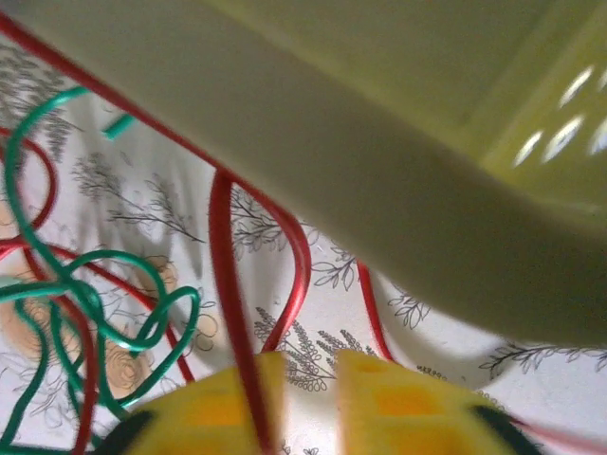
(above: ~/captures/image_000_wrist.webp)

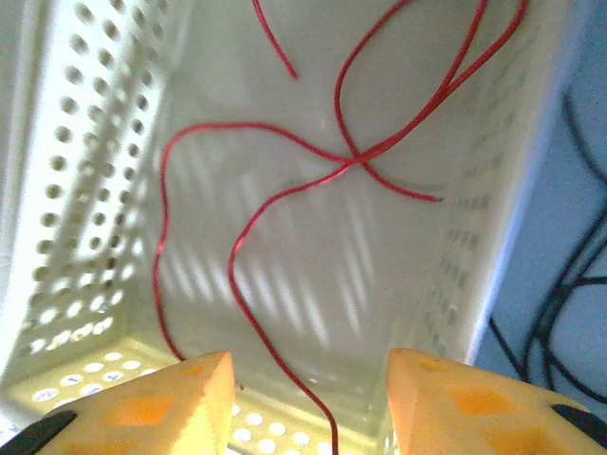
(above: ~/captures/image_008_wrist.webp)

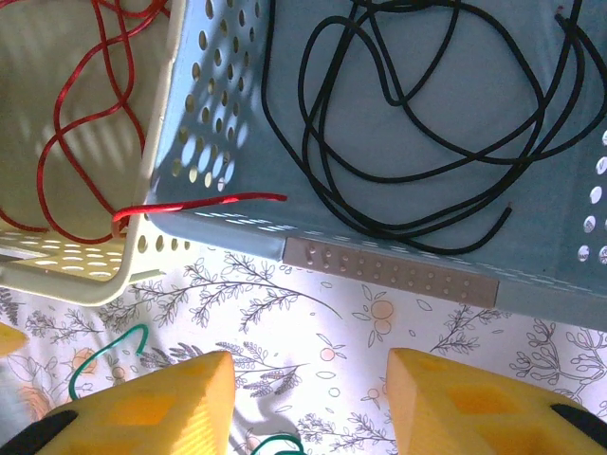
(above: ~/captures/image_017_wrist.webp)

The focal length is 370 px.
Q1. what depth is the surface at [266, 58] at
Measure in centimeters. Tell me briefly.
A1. Somewhere near 22.8 cm.

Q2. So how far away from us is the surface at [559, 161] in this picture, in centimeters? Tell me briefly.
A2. Somewhere near 20.2 cm.

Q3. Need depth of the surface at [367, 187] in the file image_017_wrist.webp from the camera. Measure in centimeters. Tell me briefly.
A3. I'd estimate 21.9 cm.

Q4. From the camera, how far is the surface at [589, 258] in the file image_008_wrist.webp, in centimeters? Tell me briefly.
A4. Somewhere near 18.5 cm.

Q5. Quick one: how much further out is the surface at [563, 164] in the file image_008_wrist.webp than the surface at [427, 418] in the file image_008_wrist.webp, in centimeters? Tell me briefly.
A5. Something like 12.1 cm.

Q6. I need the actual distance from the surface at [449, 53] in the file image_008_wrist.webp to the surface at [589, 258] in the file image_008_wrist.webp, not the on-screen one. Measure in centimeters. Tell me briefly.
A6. approx 12.9 cm

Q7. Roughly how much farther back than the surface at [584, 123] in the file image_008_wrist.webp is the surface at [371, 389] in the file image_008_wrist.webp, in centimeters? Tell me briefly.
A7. 3.3 cm, approximately.

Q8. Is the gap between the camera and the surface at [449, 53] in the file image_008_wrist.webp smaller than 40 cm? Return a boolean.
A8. true

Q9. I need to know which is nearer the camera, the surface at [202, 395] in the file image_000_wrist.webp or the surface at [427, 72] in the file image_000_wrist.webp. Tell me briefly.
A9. It looks like the surface at [202, 395] in the file image_000_wrist.webp is nearer.

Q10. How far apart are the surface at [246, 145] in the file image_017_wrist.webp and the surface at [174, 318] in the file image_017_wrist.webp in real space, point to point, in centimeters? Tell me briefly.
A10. ~11.9 cm

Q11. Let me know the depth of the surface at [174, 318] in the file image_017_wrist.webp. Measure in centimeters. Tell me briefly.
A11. 23.8 cm, roughly.

